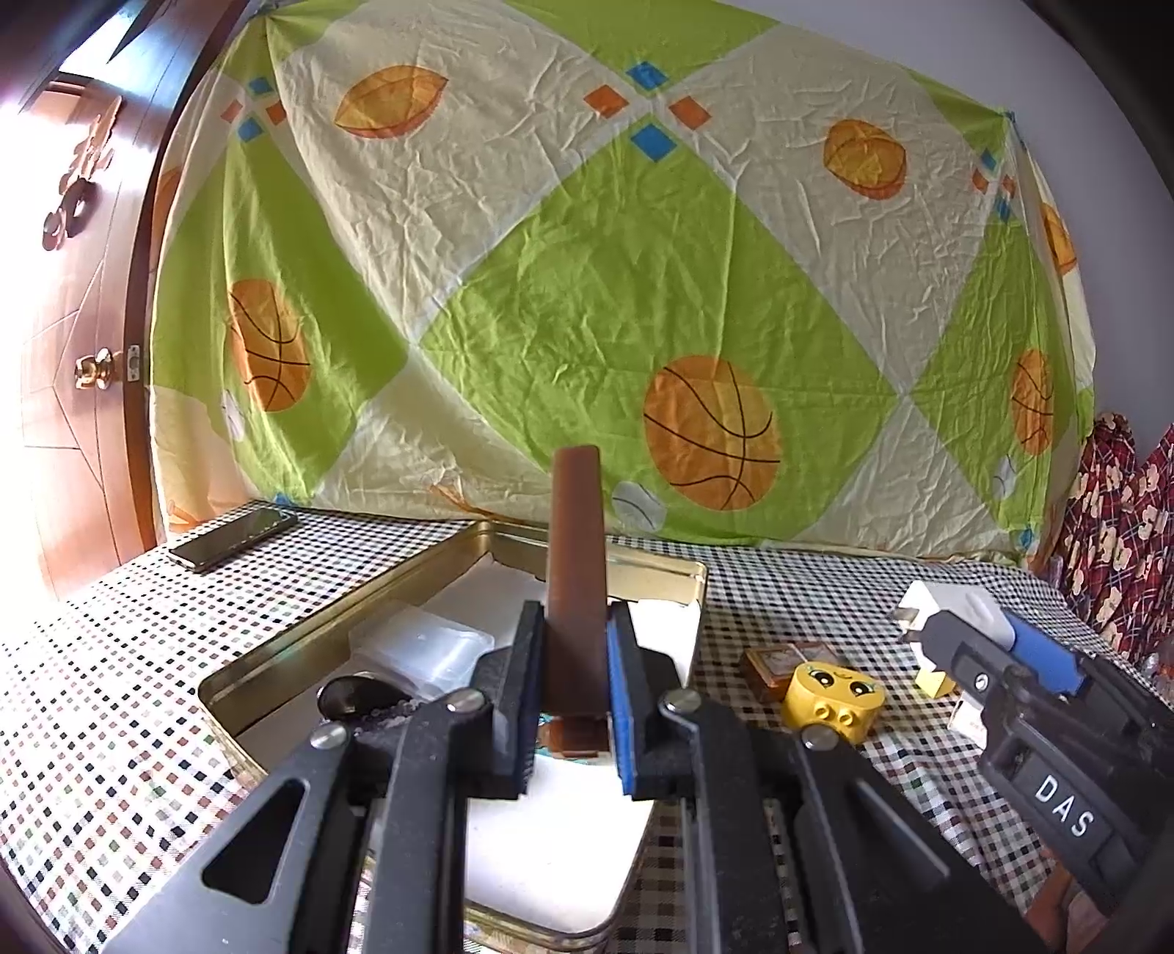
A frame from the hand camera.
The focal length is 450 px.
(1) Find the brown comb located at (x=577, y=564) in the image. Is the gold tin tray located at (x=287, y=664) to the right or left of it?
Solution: Left.
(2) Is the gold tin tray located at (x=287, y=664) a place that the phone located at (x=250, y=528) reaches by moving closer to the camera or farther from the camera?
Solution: Closer.
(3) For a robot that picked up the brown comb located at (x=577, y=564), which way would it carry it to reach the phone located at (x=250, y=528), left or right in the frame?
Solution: Left.
